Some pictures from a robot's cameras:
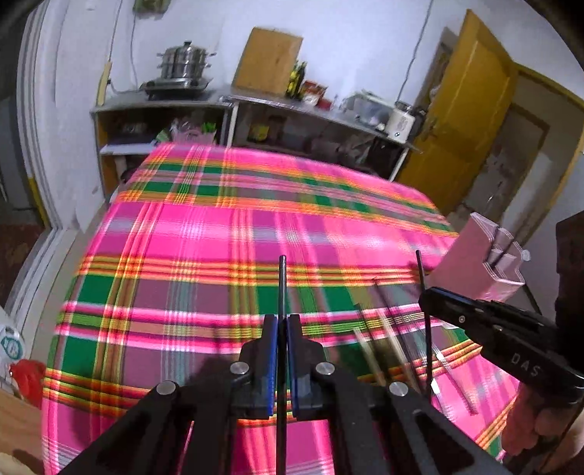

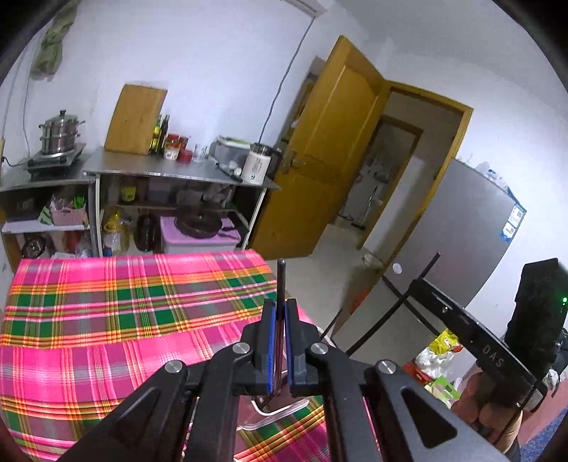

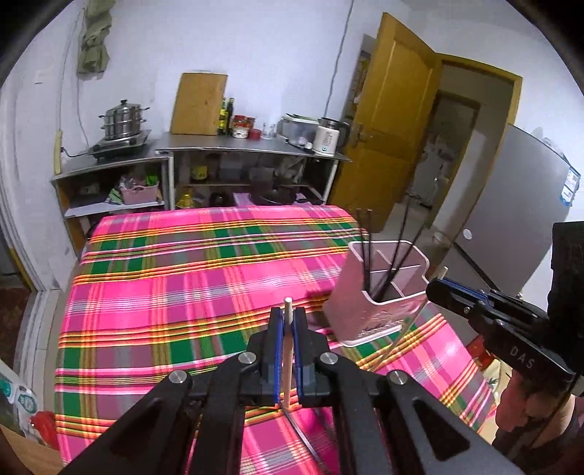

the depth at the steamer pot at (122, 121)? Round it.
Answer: Around 78 cm
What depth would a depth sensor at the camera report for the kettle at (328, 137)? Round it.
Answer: Around 122 cm
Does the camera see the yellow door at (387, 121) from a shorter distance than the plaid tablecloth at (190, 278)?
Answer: No
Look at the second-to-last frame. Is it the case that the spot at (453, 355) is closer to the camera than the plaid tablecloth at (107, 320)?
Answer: No
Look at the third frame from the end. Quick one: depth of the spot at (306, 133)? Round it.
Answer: Around 146 cm
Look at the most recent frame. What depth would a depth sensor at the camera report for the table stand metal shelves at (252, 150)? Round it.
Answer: Around 110 cm
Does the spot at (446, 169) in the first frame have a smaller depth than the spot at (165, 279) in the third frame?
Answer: No
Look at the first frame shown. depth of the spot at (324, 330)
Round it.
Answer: Around 23 cm
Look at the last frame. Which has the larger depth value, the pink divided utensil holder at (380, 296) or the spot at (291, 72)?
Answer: The spot at (291, 72)
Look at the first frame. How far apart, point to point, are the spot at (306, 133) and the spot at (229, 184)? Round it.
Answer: Around 124 cm
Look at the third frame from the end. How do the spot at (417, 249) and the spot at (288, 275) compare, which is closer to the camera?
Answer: The spot at (288, 275)
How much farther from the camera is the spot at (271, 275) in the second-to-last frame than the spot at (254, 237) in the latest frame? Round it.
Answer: 14 cm
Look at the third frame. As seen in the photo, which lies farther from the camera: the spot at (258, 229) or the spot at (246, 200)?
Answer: The spot at (246, 200)
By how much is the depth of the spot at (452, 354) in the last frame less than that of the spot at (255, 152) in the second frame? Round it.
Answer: 85 cm
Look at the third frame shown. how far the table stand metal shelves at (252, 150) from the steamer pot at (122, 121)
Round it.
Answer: Around 78 cm
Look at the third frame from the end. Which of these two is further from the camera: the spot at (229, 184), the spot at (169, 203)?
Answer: The spot at (229, 184)
